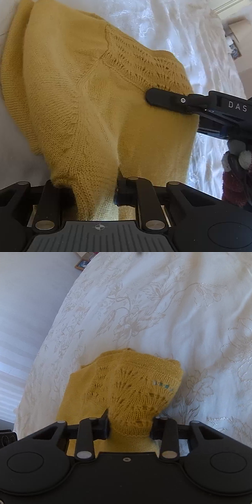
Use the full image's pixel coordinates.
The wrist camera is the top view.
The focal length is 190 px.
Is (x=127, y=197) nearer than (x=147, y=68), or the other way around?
(x=127, y=197)

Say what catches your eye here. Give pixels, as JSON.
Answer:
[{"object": "small yellow knitted sweater", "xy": [76, 90]}]

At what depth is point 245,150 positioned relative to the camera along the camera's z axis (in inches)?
7.76

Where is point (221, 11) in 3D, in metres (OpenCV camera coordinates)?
(0.943, -1.060, 1.362)

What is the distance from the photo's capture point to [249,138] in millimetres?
190

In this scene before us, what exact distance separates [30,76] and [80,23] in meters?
0.097

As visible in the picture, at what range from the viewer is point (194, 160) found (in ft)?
1.014

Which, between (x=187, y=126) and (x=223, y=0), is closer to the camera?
(x=187, y=126)

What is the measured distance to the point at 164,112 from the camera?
0.205 metres

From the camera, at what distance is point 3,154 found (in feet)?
0.362

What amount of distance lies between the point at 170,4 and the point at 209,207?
2.050ft

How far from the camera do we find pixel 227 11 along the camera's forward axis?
134.3 cm

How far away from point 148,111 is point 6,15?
17.5 cm

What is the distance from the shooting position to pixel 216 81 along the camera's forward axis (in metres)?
0.570

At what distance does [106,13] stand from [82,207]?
9.64 inches

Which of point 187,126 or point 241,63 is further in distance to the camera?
point 241,63

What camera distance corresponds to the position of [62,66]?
134 mm

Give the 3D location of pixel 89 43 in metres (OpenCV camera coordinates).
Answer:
(-0.035, -0.083, 0.173)
